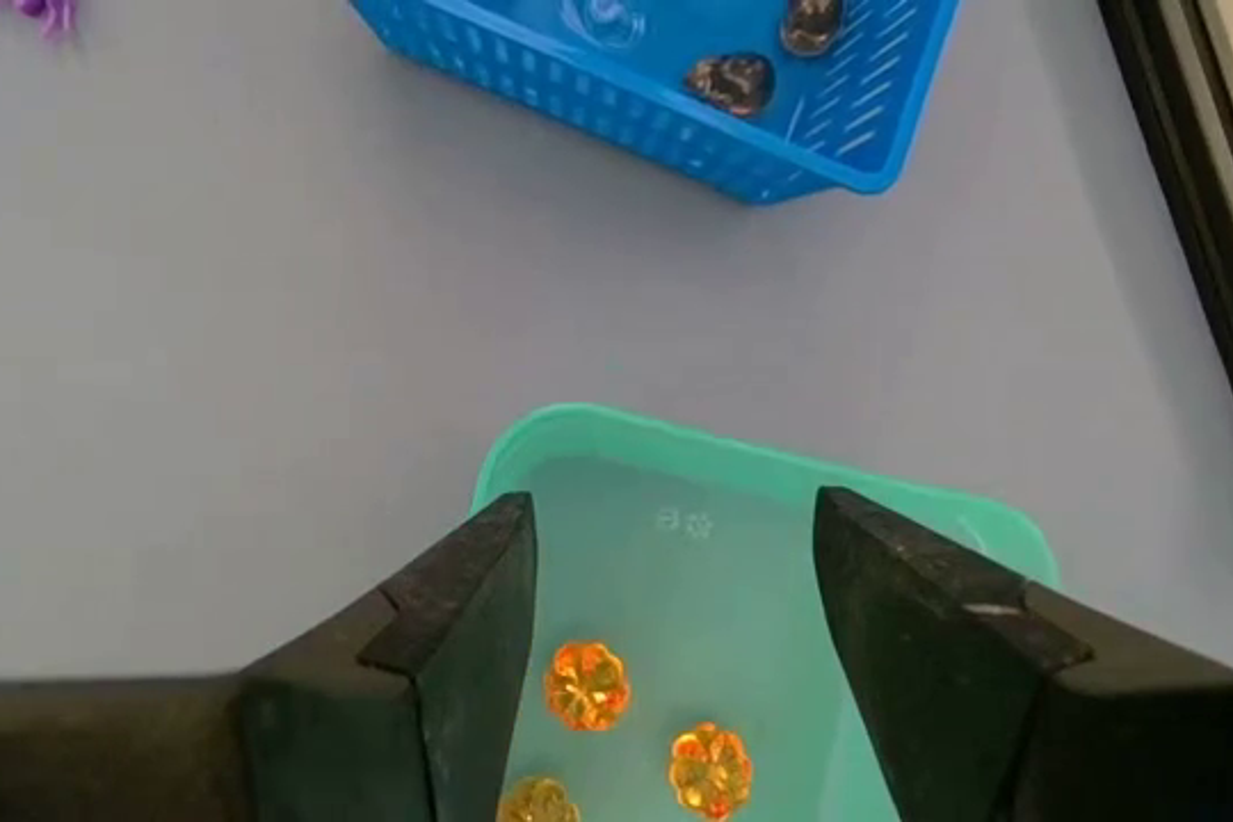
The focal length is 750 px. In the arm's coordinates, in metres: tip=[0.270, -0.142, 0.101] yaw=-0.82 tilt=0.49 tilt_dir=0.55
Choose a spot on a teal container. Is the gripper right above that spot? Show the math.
Teal container: pixel (674, 510)
Spot straight below the gripper: (601, 523)
Error right in the picture ~ 0.021 m
Error up in the picture ~ 0.004 m
Picture right, in the arm's axes = (cos(yaw), sin(yaw)) = (cos(-0.82), sin(-0.82)) = (0.682, -0.731)
Picture up, in the arm's axes = (-sin(yaw), cos(yaw)) = (0.731, 0.682)
Move = error right * picture right + error up * picture up = 0.021 * (0.682, -0.731) + 0.004 * (0.731, 0.682) = (0.017, -0.013) m
Goal = tip + move = (0.270, -0.142) + (0.017, -0.013) = (0.287, -0.155) m
Length of the move = sqrt(0.017**2 + (-0.013)**2) = 0.021 m
Lined up (within 0.02 m)? 0.021 >= 0.02, so no
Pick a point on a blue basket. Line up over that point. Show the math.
Blue basket: pixel (583, 58)
Spot straight below the gripper: (601, 523)
Error right in the picture ~ -0.010 m
Error up in the picture ~ 0.104 m
Picture right, in the arm's axes = (cos(yaw), sin(yaw)) = (cos(-0.82), sin(-0.82)) = (0.682, -0.731)
Picture up, in the arm's axes = (-sin(yaw), cos(yaw)) = (0.731, 0.682)
Move = error right * picture right + error up * picture up = -0.010 * (0.682, -0.731) + 0.104 * (0.731, 0.682) = (0.069, 0.078) m
Goal = tip + move = (0.270, -0.142) + (0.069, 0.078) = (0.339, -0.064) m
Length of the move = sqrt(0.069**2 + 0.078**2) = 0.104 m
Already lined up (within 0.02 m)? 0.104 >= 0.02, so no
